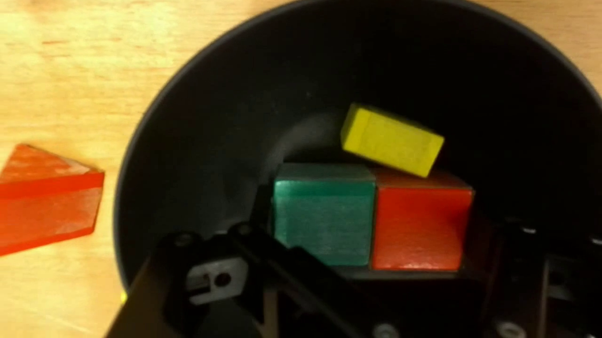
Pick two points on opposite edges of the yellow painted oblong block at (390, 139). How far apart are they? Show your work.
Physical size ~ 1.9 cm
Edges: (382, 164), (398, 119)
Apparent size = sqrt((398 - 382)**2 + (164 - 119)**2) = 48 px
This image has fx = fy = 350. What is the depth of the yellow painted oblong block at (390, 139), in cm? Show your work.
Depth = focal length * physical size / apparent size = 350 * 1.9 / 48 = 13.9 cm
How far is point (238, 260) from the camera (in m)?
0.108
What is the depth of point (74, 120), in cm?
17.7
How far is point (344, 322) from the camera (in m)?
0.070
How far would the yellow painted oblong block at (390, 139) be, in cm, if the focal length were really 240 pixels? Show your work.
Depth = focal length * physical size / apparent size = 240 * 1.9 / 48 = 9.5 cm
